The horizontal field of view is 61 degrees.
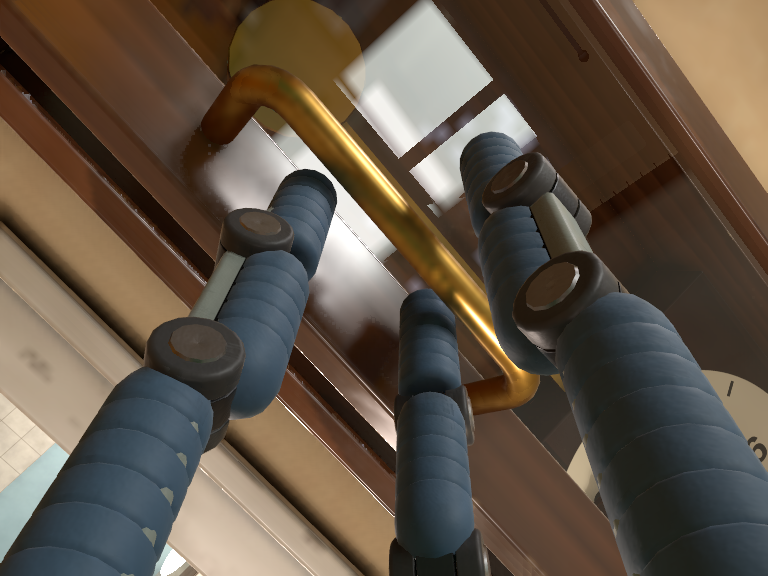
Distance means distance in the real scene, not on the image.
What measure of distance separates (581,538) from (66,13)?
0.718ft

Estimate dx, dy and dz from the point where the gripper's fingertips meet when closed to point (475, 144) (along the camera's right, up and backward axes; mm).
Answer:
(16, 25, 8)

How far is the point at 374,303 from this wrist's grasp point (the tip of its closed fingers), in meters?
0.034

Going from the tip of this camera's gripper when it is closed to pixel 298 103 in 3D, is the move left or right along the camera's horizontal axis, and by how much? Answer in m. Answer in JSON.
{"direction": "left", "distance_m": 0.026}

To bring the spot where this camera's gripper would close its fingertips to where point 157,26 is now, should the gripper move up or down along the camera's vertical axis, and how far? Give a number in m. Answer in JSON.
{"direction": "up", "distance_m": 0.063}

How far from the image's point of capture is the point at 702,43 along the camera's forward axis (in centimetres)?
52.0

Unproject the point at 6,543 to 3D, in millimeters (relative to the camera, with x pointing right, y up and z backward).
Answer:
(-2188, -1481, -3772)

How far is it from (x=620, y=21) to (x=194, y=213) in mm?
260

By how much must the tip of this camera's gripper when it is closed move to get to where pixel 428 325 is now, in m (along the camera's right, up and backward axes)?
(0.006, -0.020, -0.005)

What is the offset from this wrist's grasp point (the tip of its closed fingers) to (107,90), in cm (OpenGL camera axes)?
(-7.7, 4.1, -0.1)

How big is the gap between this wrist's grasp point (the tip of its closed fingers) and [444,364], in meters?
0.031

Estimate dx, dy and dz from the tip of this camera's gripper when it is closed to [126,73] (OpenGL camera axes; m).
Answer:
(-0.074, 0.046, -0.005)

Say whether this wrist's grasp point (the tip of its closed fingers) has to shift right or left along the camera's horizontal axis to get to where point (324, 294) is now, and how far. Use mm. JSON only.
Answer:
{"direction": "left", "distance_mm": 23}

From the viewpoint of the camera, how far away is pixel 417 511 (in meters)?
0.124

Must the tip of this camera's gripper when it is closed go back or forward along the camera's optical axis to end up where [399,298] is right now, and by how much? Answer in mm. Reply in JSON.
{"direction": "forward", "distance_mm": 36}

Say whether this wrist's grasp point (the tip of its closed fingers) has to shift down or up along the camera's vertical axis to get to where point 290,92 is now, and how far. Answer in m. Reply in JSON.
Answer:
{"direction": "up", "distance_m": 0.036}

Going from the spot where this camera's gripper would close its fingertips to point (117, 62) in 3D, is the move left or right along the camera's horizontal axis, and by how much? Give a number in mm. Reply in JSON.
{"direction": "left", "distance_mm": 76}

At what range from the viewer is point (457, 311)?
17.0 centimetres

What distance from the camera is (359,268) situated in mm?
197
